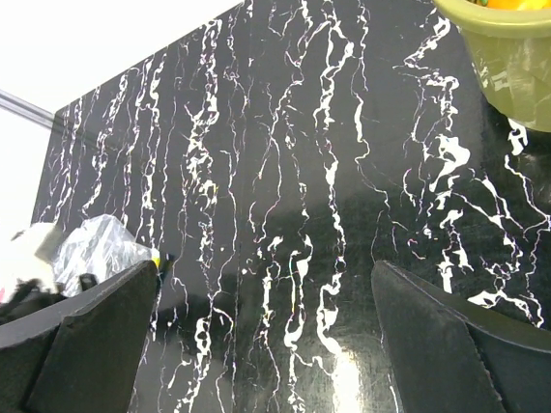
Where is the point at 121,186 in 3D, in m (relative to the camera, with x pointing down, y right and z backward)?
(-0.035, -0.270, -0.656)

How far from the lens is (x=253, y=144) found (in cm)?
51.1

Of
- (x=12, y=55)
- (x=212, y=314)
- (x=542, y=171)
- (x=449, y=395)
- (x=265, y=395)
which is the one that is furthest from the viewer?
(x=12, y=55)

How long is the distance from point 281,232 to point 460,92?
9.25 inches

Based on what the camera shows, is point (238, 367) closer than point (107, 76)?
Yes

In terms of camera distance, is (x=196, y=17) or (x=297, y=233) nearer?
(x=297, y=233)

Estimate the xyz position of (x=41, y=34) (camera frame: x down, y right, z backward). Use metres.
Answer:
(-0.317, -0.430, -0.689)

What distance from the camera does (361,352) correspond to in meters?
0.353

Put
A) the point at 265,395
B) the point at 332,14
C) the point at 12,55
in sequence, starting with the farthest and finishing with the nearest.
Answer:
the point at 12,55
the point at 332,14
the point at 265,395

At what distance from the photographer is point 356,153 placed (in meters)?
0.420

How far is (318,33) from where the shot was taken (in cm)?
50.6

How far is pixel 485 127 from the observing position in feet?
1.160

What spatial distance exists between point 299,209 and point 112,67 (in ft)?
1.881

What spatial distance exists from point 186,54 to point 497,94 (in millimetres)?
527

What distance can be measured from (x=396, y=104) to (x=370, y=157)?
6.4cm

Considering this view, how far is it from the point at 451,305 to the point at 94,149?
2.574ft

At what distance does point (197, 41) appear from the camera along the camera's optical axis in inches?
25.97

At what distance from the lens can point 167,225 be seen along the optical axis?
0.558 m

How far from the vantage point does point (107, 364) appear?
102mm

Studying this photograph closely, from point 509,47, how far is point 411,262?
7.63 inches

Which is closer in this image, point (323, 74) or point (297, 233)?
point (297, 233)

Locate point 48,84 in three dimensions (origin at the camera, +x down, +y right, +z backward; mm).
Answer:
(-271, -502, -829)

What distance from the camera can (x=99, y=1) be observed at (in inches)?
24.58
